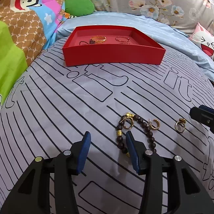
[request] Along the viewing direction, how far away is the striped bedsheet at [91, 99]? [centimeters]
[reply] 15.9
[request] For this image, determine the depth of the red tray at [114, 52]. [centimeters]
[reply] 19.4
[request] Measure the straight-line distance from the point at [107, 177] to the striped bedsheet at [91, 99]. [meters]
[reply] 0.116
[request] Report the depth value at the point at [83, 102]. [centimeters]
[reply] 15.4
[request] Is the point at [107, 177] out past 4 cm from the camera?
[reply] yes
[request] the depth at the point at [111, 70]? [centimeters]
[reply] 20.0
